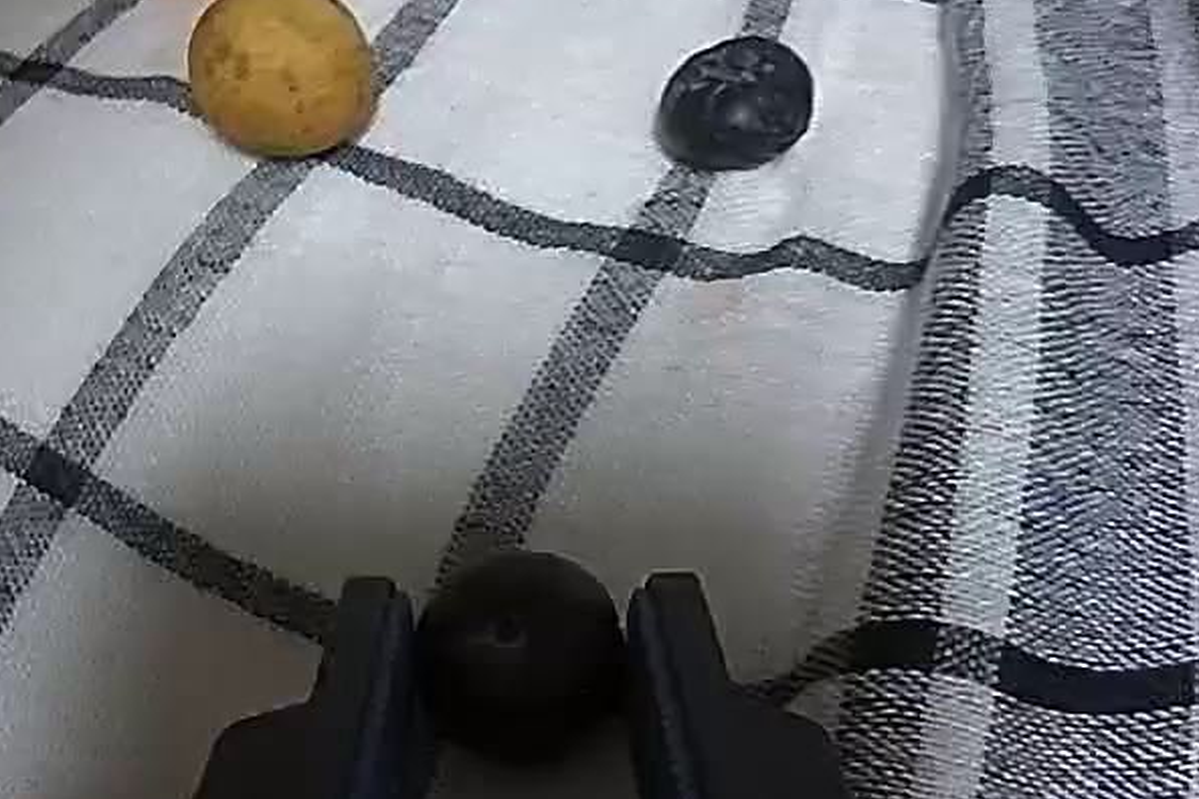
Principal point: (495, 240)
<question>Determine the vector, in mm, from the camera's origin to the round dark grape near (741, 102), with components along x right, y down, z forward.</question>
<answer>[30, -23, 167]</answer>
